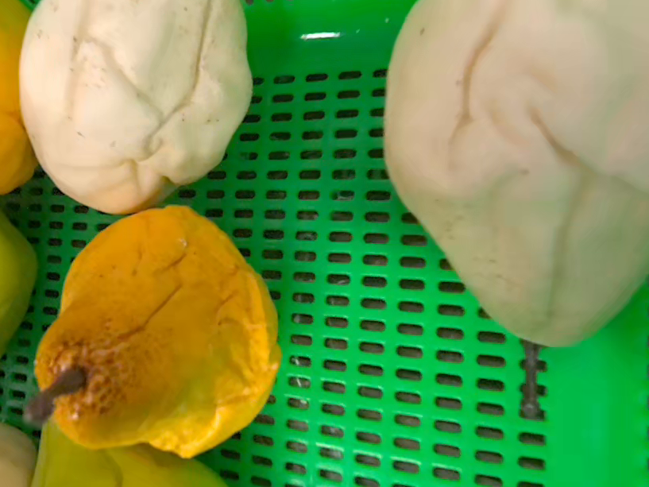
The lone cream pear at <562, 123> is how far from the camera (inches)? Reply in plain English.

The estimated depth of the lone cream pear at <562, 123> from the camera is 4.6 inches.

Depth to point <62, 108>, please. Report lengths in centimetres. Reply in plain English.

Looking through the camera, point <62, 108> is about 13.6 centimetres away.

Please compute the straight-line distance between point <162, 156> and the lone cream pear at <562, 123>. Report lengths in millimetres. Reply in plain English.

The 3D distance between point <162, 156> and the lone cream pear at <562, 123> comes to 97 millimetres.

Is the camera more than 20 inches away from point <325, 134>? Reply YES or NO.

NO

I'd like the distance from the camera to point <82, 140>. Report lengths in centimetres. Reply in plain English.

The estimated depth of point <82, 140> from the camera is 13.7 centimetres.

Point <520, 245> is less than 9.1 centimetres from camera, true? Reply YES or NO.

NO

